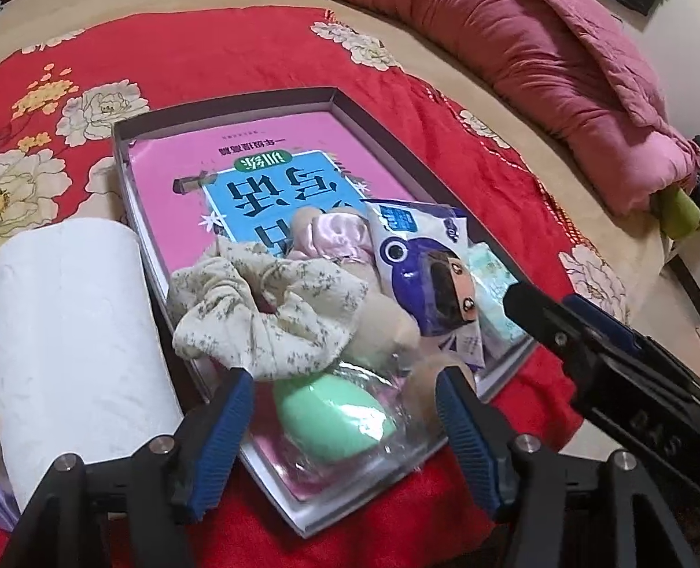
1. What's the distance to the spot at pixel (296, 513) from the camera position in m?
The depth of the spot at pixel (296, 513) is 0.140 metres.
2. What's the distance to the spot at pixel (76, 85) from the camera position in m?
The depth of the spot at pixel (76, 85) is 0.279 metres.
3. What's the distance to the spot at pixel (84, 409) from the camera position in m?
The depth of the spot at pixel (84, 409) is 0.089 metres.
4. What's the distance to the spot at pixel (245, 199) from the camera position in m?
The depth of the spot at pixel (245, 199) is 0.244 metres.
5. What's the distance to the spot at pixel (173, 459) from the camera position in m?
The depth of the spot at pixel (173, 459) is 0.069 metres.
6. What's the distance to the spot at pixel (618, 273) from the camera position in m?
The depth of the spot at pixel (618, 273) is 0.356 metres.
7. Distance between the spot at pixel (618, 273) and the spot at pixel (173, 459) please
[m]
From the spot at pixel (618, 273) to the spot at pixel (173, 459) it is 0.482 metres.
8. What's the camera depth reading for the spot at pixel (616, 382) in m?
The spot at pixel (616, 382) has a depth from the camera of 0.083 metres.
